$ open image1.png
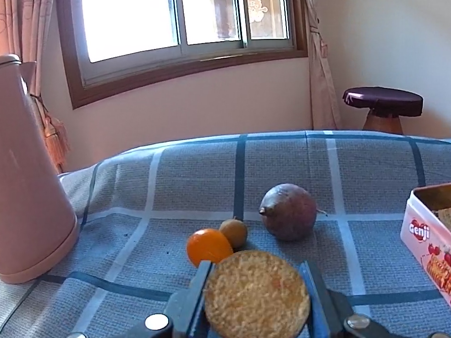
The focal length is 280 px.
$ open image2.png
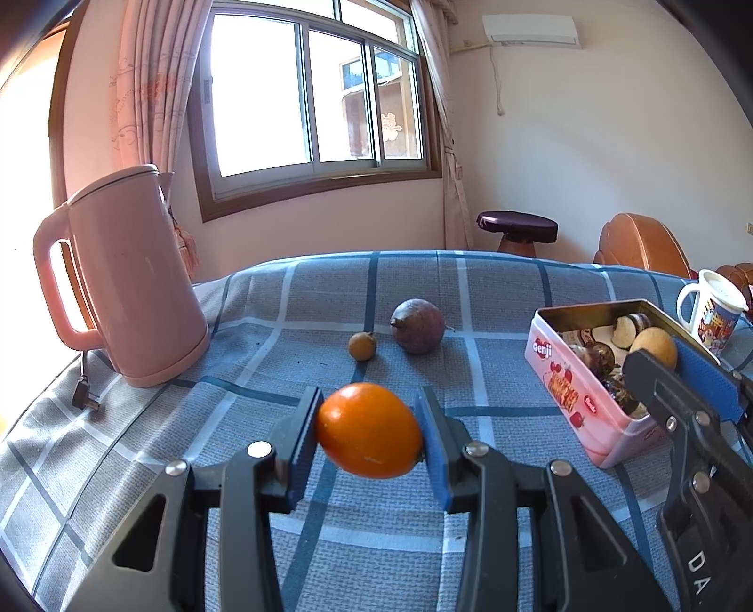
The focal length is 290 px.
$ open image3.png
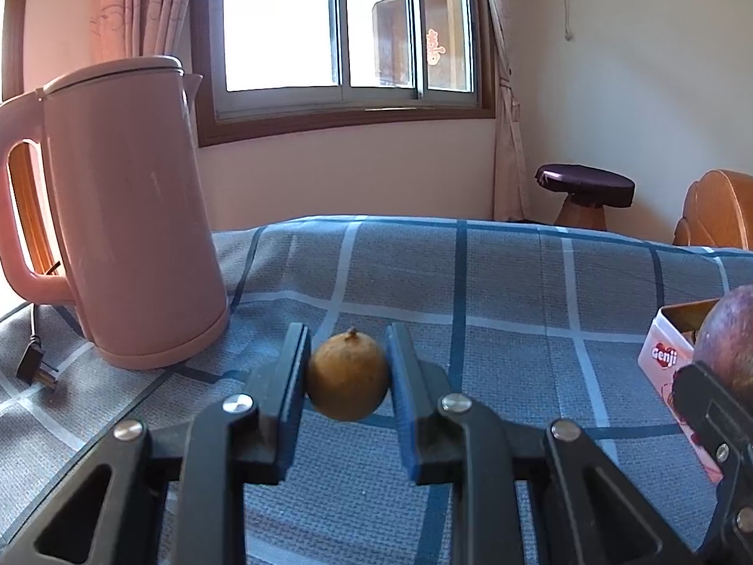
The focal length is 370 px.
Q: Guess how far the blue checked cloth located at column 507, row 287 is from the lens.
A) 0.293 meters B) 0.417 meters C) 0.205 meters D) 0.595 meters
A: A)
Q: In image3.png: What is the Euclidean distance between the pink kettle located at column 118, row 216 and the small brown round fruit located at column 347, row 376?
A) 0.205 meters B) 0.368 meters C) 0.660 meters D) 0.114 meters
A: A)
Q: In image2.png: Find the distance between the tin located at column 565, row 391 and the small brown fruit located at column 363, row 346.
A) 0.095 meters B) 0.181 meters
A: B)
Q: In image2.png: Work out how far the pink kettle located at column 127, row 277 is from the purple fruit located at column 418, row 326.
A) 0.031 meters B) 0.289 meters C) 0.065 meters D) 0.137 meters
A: B)
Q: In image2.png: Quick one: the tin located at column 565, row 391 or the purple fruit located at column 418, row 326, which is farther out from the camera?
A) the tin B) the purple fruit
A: B)
